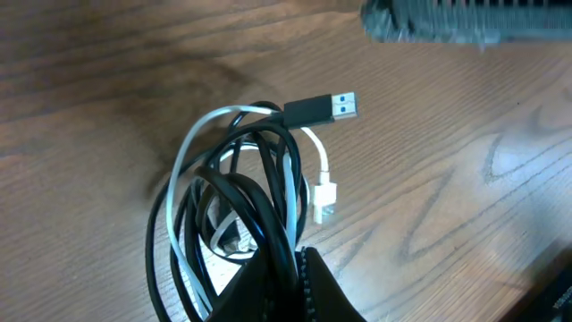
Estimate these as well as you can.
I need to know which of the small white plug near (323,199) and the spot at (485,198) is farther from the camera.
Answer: The spot at (485,198)
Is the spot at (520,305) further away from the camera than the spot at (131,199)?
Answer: Yes
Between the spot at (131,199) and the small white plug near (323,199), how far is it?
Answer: 15.1 centimetres
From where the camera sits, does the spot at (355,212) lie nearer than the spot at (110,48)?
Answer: No
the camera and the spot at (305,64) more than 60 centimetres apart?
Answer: No
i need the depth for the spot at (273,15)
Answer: 23.8 centimetres
